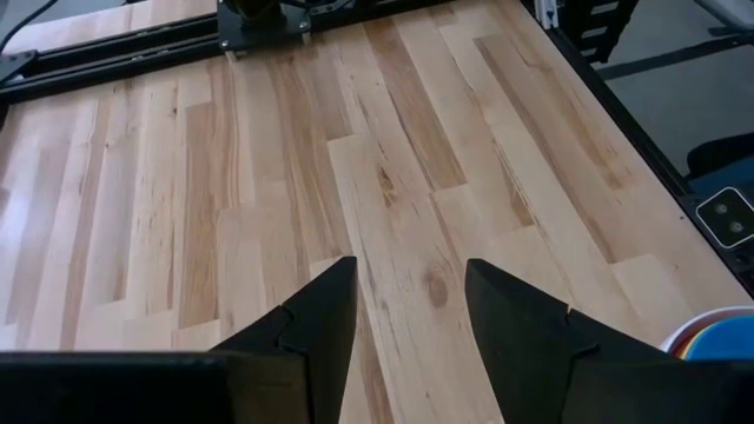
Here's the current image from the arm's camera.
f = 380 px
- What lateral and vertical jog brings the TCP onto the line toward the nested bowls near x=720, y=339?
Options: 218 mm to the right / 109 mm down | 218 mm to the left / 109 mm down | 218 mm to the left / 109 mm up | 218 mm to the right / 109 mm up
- 218 mm to the right / 109 mm down
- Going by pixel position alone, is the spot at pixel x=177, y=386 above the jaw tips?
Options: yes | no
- no
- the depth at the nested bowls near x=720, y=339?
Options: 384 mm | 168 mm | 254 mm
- 254 mm
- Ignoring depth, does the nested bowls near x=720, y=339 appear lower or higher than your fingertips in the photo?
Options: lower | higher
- lower
